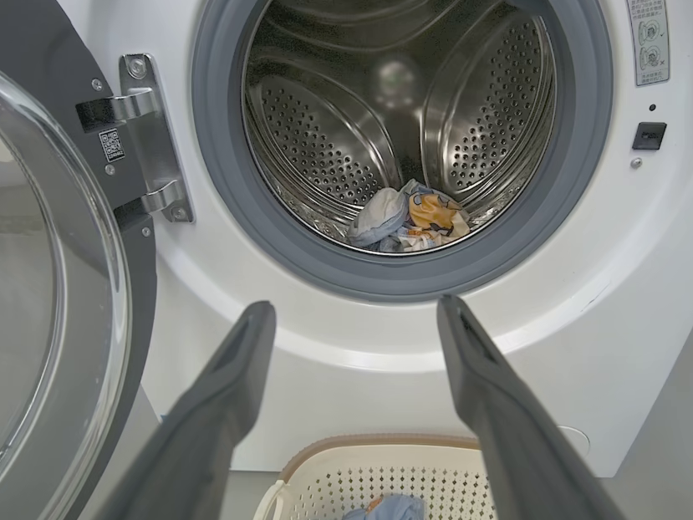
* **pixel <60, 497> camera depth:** 222 mm.
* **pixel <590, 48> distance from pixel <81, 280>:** 366 mm.
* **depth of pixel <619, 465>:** 507 mm.
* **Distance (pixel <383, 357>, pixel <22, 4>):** 394 mm.
